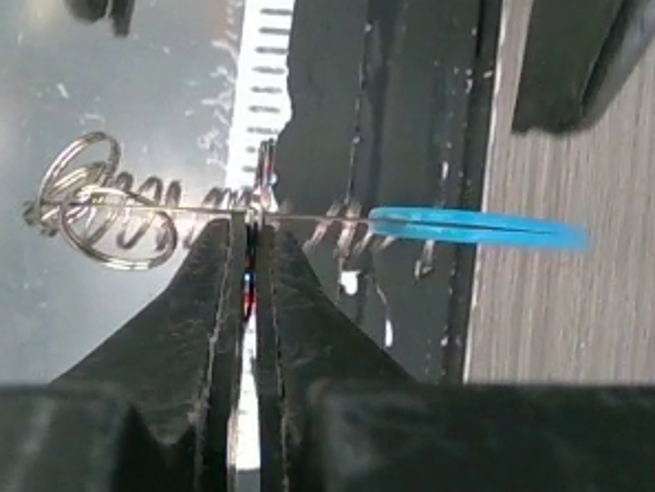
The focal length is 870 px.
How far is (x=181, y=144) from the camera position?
0.477m

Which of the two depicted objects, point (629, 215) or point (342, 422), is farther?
point (629, 215)

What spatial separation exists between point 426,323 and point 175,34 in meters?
0.211

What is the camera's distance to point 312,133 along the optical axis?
469 millimetres

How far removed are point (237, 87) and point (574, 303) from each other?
0.699 feet

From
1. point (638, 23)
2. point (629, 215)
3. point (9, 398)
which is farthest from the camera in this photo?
point (629, 215)

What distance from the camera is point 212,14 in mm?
473

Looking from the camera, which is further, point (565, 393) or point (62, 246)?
point (62, 246)

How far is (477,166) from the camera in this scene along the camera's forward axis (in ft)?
1.530

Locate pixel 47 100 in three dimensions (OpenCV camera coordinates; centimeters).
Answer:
(-16.2, -8.4, 48.1)

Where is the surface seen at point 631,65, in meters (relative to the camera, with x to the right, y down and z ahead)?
(0.040, -0.024, 0.114)

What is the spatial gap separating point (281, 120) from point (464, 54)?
105 millimetres

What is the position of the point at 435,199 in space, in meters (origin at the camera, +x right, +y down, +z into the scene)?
(0.057, -0.026, 0.467)

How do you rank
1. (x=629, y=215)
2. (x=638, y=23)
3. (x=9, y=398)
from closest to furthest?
(x=9, y=398)
(x=638, y=23)
(x=629, y=215)

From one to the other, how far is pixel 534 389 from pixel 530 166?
0.441m

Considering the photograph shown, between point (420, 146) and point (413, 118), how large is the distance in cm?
1.6

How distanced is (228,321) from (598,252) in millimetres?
394

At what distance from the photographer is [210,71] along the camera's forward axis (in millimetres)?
474

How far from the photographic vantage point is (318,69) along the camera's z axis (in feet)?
1.533

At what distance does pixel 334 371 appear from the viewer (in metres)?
0.086

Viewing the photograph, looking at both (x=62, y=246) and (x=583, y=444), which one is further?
(x=62, y=246)

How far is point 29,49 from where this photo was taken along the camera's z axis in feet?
1.578

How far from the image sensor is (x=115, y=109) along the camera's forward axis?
479mm
